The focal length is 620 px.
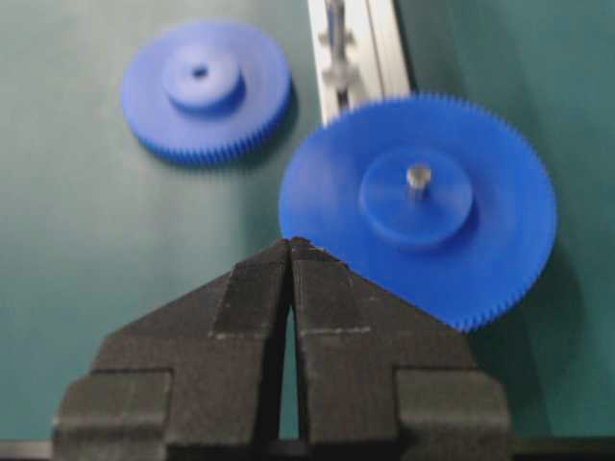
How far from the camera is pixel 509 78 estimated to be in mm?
442

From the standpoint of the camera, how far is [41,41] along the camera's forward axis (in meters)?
0.499

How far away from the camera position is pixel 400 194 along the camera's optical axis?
0.338m

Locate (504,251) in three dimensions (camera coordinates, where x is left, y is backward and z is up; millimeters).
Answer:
(-106, -328, -6)

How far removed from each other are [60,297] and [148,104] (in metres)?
0.146

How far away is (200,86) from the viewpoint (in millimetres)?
427

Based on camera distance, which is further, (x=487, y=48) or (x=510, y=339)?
(x=487, y=48)

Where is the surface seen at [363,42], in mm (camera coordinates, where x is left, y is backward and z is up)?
(-43, -444, 140)

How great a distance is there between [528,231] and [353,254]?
0.307 feet

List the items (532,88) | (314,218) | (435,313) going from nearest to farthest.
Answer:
(435,313) < (314,218) < (532,88)

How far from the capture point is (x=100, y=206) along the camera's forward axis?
424mm

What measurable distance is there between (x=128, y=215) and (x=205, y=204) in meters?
0.052

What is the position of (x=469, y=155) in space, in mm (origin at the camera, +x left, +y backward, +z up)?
(-94, -357, 48)

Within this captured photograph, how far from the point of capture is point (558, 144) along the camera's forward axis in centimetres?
41.5

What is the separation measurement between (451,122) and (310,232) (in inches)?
4.26

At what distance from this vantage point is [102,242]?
0.412m

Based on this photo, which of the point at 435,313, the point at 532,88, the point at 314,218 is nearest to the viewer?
the point at 435,313

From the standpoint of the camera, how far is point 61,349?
38.1 centimetres

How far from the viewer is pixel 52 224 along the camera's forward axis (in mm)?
421

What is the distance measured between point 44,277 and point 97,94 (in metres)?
0.149

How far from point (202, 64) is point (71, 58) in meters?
0.123

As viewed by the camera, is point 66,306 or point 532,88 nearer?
point 66,306

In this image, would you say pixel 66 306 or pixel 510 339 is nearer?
pixel 510 339
